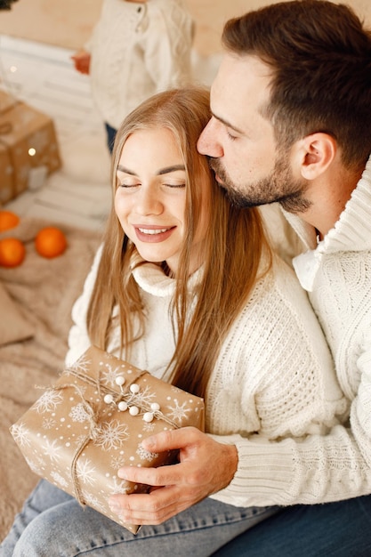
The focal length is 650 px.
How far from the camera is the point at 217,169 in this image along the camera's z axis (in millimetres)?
1092

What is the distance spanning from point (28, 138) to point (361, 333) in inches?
64.8

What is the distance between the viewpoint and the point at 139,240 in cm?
115

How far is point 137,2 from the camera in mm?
1954

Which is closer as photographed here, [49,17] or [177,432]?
[177,432]

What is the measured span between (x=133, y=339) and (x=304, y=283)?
0.38 metres

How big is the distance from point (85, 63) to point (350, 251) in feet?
4.81

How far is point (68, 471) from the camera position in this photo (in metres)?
1.00

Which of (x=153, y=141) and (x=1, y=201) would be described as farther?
(x=1, y=201)

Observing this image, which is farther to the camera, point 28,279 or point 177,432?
point 28,279

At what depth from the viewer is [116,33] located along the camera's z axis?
1985 mm

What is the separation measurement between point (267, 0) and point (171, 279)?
2.31 metres

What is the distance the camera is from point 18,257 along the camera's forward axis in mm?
2068

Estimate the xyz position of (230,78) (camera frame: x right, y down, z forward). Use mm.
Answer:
(72, -317, 1032)

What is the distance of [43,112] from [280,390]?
1.97m

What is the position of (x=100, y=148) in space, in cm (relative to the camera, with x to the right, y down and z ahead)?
(-35, -54, 267)

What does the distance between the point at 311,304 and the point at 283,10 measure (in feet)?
1.71

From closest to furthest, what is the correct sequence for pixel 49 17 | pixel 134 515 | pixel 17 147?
1. pixel 134 515
2. pixel 17 147
3. pixel 49 17

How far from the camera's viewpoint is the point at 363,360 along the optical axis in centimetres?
110

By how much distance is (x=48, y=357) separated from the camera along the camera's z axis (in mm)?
1810

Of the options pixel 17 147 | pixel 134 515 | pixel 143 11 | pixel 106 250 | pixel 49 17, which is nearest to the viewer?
pixel 134 515

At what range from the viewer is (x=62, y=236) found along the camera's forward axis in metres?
2.14

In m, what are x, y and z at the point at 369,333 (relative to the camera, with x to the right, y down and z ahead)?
(0.31, 0.09, 1.08)
